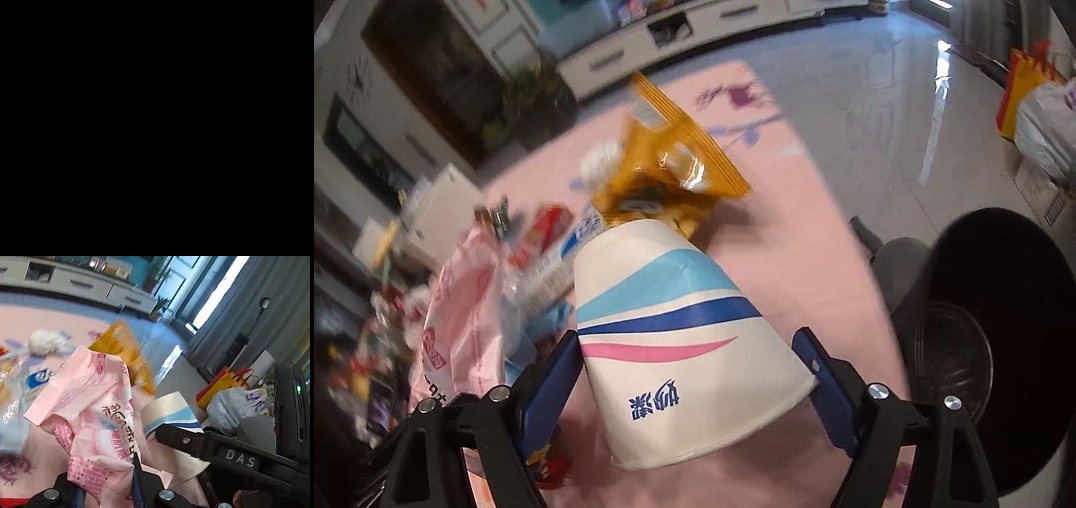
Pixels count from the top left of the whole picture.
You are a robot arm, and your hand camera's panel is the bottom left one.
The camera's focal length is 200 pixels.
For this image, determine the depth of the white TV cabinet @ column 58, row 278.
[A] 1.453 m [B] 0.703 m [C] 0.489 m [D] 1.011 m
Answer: A
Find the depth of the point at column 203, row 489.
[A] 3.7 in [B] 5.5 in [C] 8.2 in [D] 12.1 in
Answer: D
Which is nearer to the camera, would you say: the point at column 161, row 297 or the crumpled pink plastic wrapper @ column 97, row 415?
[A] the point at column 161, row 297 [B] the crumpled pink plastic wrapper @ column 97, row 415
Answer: B
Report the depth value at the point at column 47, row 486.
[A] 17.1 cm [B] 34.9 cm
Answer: A
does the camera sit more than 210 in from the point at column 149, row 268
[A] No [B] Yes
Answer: A
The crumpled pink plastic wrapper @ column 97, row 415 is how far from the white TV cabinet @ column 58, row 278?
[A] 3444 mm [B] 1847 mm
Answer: B
